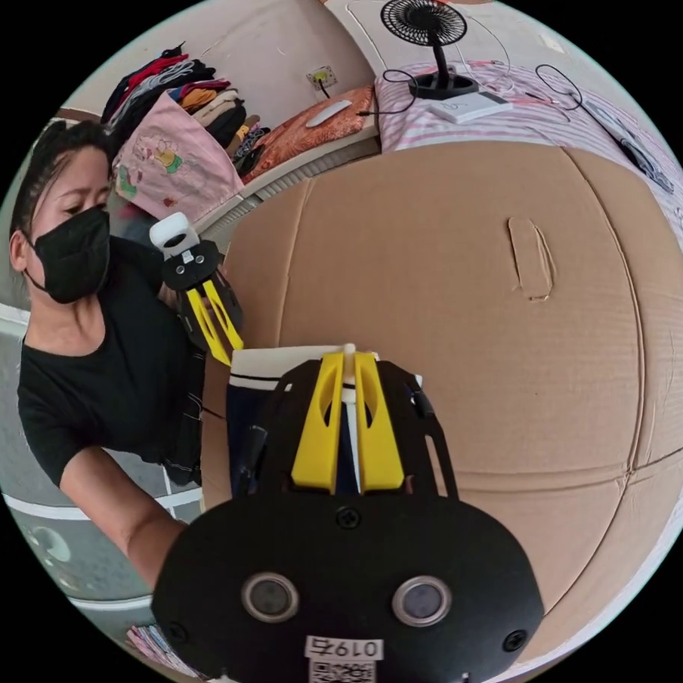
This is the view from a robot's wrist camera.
Please report the distance between the lens and the point at (241,295). Answer: 44.4 cm
At what distance from the camera does the point at (353,334) appear? Answer: 28.9 cm
Which is the more faraway one, the point at (350,267) or the point at (447,270)? Answer: the point at (350,267)
From the viewpoint of this shot, is the point at (450,239) under 10 cm away? Write 1 for yes and 0 for no. Answer: 0
From the camera's point of view, is the point at (247,326) or the point at (491,424) farther away? Answer: the point at (247,326)
